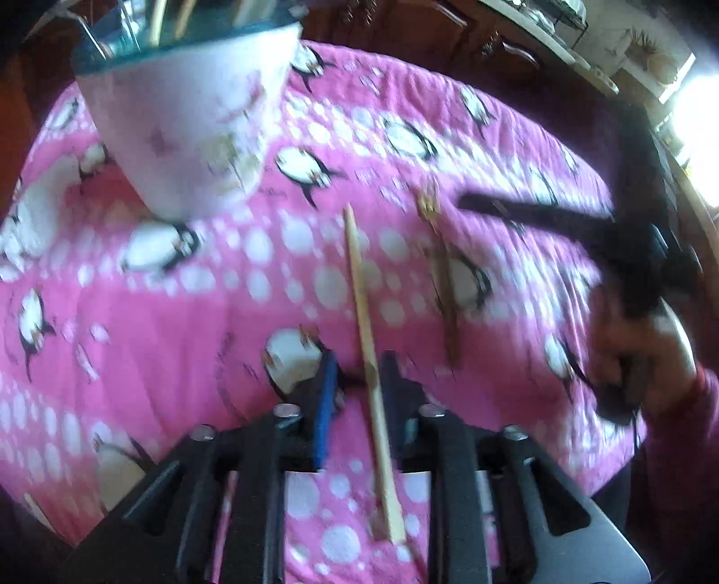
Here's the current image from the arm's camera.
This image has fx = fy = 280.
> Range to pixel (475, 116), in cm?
23.9 centimetres
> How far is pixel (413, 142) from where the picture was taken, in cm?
22.6 centimetres
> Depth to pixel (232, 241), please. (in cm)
14.3 centimetres
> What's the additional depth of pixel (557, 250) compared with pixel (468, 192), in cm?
5.6 centimetres
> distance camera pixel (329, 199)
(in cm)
17.3 centimetres
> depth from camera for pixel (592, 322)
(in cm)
13.2 centimetres
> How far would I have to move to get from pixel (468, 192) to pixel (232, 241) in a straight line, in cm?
15.7 centimetres
